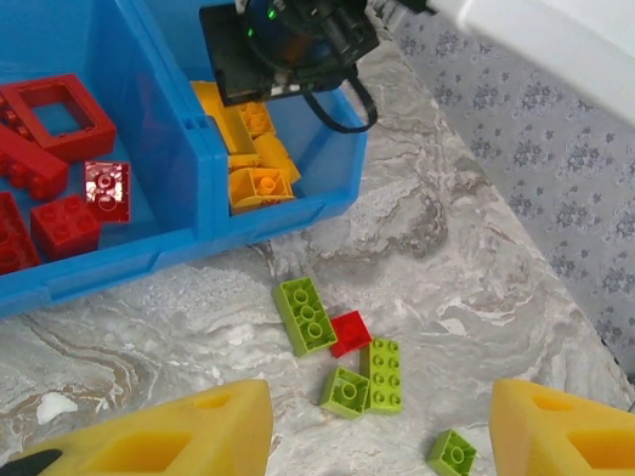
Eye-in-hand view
### Is the small red brick @ (350, 330) the wrong answer to 'which is more to the right in this image, the small red brick @ (350, 330) or the red legos?'
no

### Imagine showing someone this image flipped left-to-right; which object would they see farther left, the red legos or the small red brick @ (350, 330)?
the small red brick

### Working up from the photo's lower edge, would the red legos be met sooner than the long green brick @ (304, 315)?
no

